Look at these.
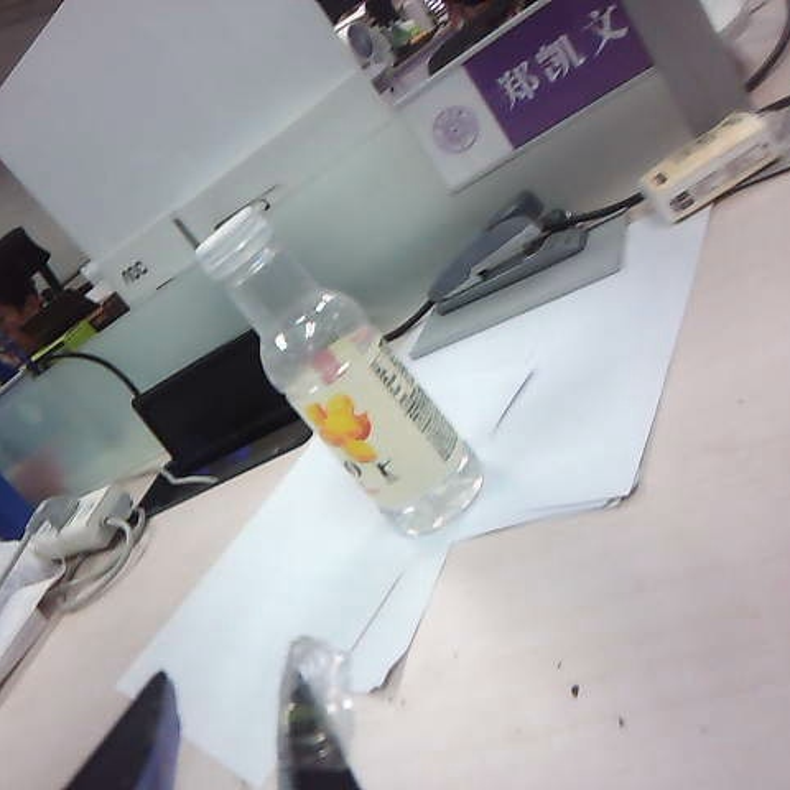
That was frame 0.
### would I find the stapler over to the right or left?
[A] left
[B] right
B

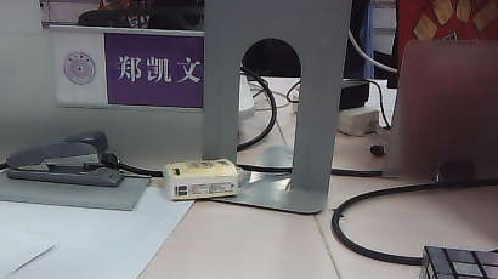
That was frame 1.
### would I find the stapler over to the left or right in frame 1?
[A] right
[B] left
B

